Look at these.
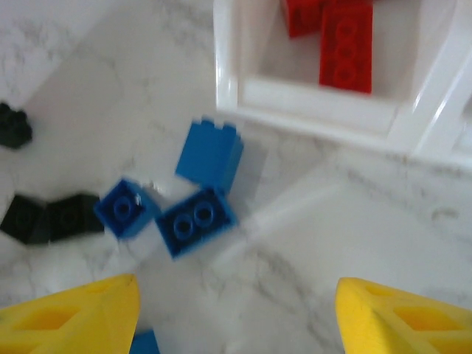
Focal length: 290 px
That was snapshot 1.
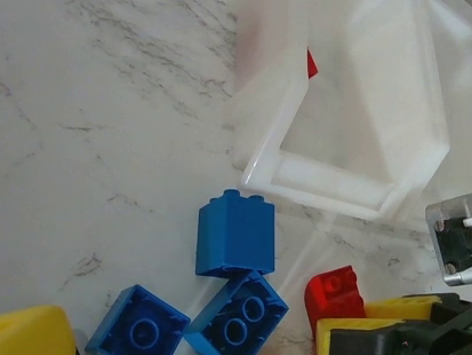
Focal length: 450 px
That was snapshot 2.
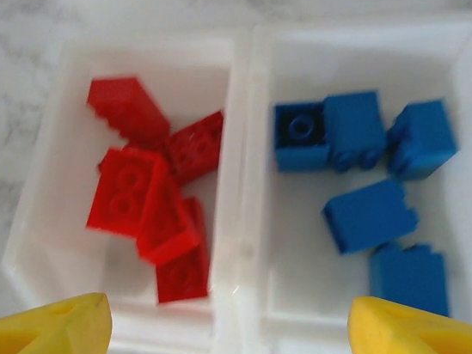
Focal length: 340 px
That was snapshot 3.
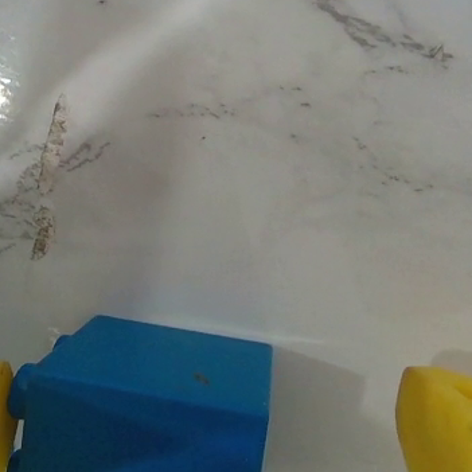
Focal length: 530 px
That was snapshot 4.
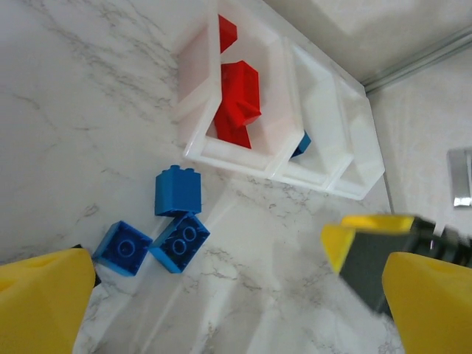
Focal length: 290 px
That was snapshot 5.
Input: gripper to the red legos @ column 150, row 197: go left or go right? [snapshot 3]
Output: left
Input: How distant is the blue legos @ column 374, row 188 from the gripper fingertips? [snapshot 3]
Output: 131 mm
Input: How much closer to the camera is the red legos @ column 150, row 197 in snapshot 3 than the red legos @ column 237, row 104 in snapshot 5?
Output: 127 mm
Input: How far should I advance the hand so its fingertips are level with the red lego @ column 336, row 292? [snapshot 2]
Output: 144 mm
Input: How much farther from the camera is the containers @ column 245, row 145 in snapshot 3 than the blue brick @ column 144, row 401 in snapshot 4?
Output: 83 mm
